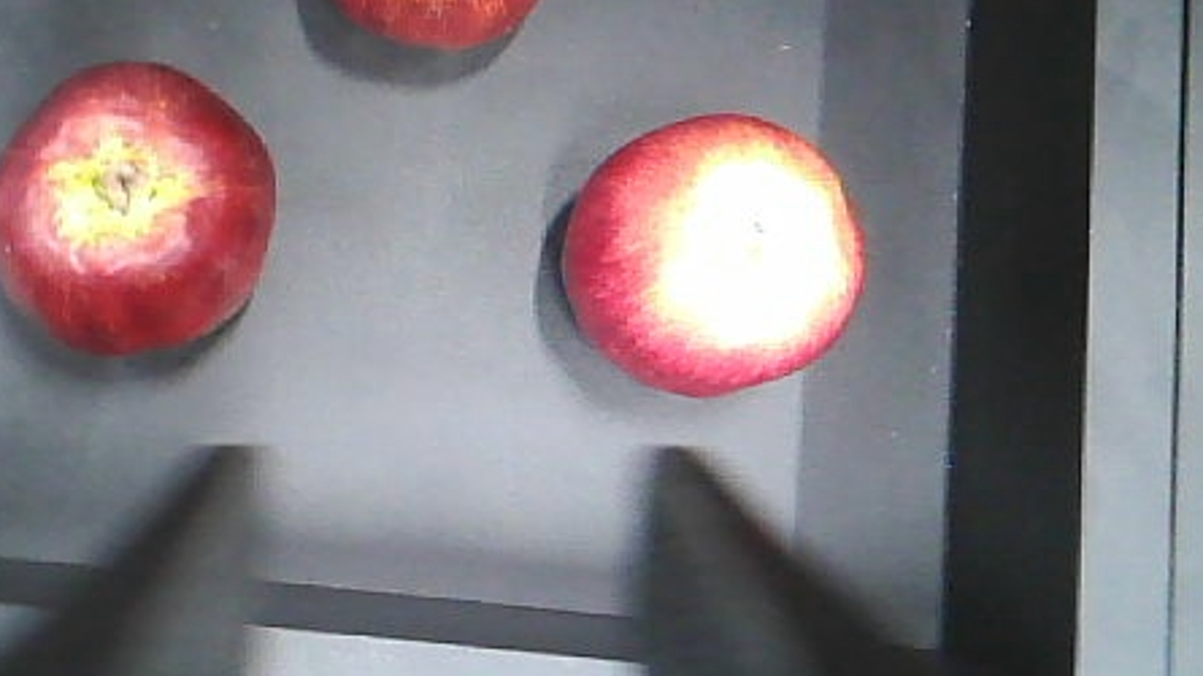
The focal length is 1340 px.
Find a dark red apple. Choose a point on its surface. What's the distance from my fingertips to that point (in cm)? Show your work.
Where the fingertips would meet: at (461, 545), depth ≈ 12.0 cm
Dark red apple: at (131, 190), depth ≈ 32.2 cm
Forward = object depth - fingertip depth = 32.2 - 12.0 = 20.2 cm
Right of the fingertips ≈ -7.9 cm
Down from the fingertips ≈ -3.5 cm
Straight-line distance = √(forward² + right² + down²) = √(20.2² + (-7.9)² + (-3.5)²) = 22.0 cm
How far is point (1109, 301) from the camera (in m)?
0.349
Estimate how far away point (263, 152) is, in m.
0.352
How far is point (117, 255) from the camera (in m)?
0.321
